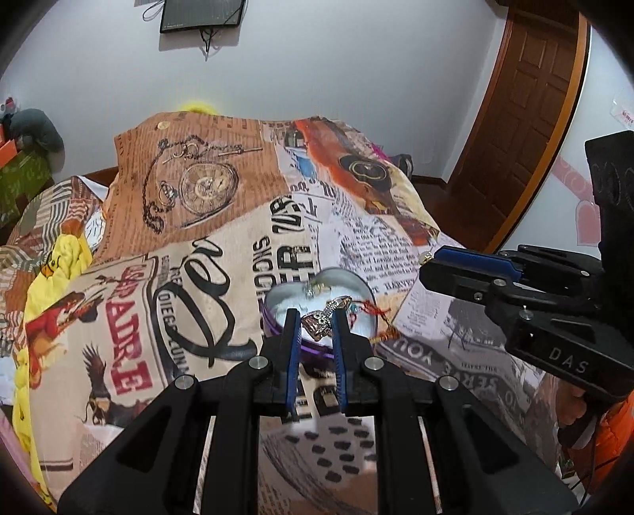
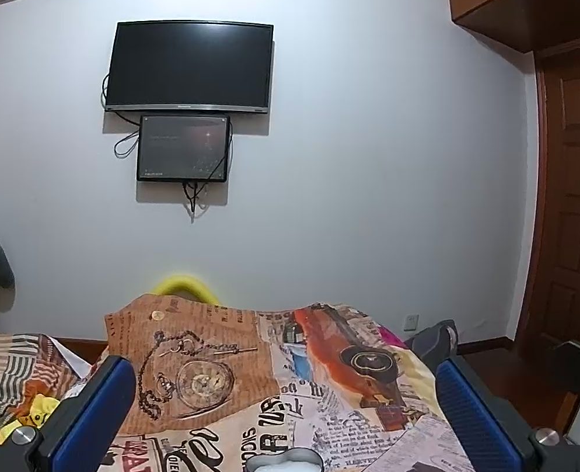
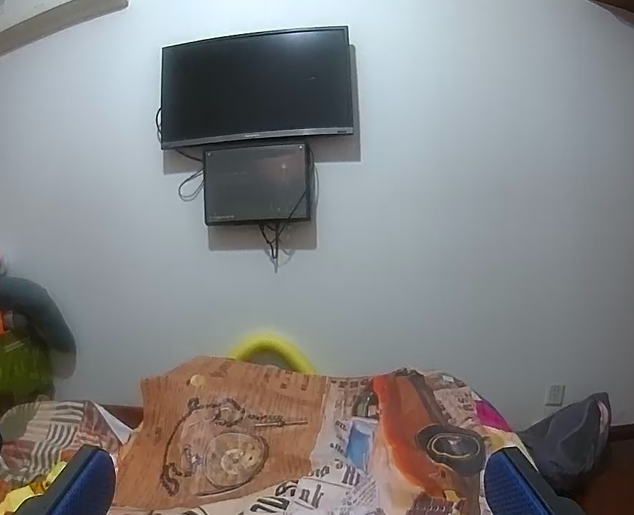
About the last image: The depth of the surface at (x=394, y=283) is 1620mm.
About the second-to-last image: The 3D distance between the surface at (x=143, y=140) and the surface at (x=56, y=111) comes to 499mm.
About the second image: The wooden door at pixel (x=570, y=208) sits 1608mm from the camera.
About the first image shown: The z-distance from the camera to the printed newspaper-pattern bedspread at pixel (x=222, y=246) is 290mm.
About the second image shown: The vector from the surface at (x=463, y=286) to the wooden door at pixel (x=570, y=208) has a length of 830mm.
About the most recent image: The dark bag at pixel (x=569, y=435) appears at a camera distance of 1313mm.
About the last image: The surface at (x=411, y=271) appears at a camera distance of 1612mm.
